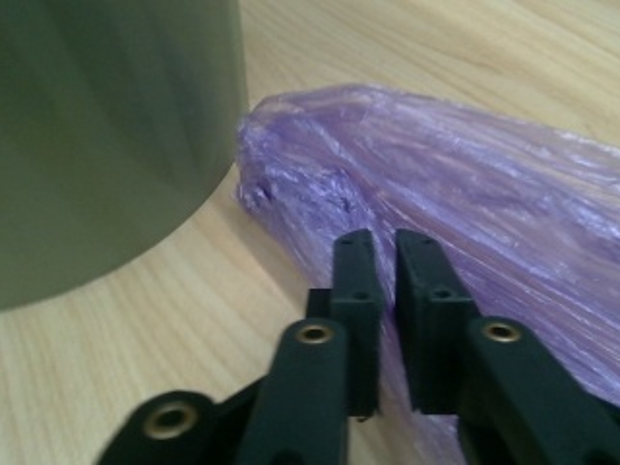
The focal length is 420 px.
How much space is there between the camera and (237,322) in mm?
138

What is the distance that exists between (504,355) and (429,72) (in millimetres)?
170

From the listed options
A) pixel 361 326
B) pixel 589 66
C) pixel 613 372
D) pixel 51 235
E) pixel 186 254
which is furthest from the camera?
pixel 589 66

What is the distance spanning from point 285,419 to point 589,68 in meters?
0.223

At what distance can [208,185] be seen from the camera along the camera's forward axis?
174 millimetres

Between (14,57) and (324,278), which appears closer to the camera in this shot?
(14,57)

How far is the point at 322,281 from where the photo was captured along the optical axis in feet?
0.460

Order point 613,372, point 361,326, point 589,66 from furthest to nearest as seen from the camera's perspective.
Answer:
point 589,66 → point 613,372 → point 361,326

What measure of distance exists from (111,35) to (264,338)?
9.3 cm

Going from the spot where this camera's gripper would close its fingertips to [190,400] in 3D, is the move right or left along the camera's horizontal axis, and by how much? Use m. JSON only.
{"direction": "left", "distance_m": 0.035}

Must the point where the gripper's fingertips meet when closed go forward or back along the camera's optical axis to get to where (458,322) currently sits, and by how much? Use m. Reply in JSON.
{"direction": "back", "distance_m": 0.039}

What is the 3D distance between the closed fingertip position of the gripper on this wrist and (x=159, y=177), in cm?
8.4

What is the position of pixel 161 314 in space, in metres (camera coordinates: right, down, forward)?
(-0.051, 0.029, 0.151)

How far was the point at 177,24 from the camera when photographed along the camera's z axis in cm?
12.5

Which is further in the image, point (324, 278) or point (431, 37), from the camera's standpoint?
point (431, 37)

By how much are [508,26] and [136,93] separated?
0.634 feet

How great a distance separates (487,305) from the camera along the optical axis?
0.124m

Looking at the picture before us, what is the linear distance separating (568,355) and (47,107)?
149 millimetres

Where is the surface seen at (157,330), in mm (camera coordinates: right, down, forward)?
(-52, 33, 148)

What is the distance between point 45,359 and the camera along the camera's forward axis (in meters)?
0.146

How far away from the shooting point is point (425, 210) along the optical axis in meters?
0.151

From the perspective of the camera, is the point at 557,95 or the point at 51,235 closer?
the point at 51,235

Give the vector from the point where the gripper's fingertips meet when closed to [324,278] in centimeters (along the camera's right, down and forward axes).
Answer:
(-1.3, 0.9, 2.9)

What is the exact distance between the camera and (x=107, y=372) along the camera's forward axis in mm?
142

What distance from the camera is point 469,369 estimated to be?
0.215 ft

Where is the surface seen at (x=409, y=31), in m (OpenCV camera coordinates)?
(0.053, -0.106, 0.218)

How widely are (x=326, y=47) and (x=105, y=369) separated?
0.173 m
